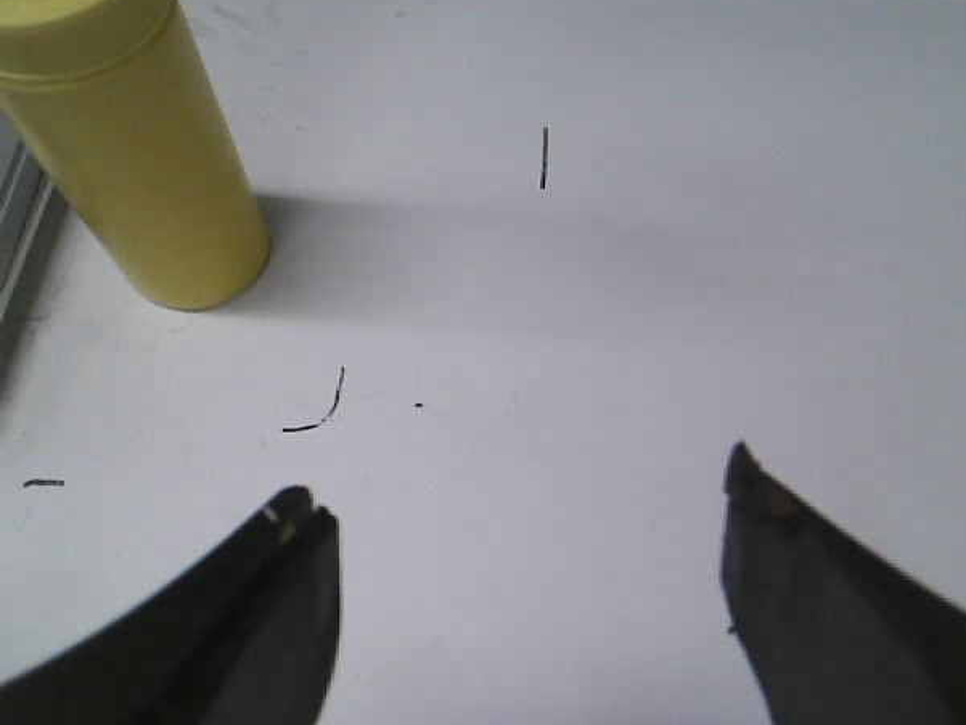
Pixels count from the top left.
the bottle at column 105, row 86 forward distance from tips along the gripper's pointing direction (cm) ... 13.9
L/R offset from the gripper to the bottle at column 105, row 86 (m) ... left by 0.120
